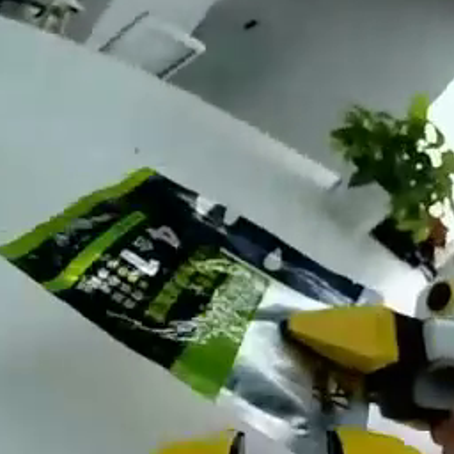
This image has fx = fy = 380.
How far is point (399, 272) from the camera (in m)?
0.894
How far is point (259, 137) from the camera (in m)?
1.148
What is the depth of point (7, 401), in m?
0.122
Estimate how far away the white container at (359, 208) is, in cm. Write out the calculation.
Actual span ≈ 13.9 cm
Opposite edges: (336, 182), (377, 222)
Span in pixels = √((377 - 336)² + (222 - 182)²) = 57 px
Depth = focal length × actual span / span in pixels = 380 × 13.9 / 57 = 92.7 cm
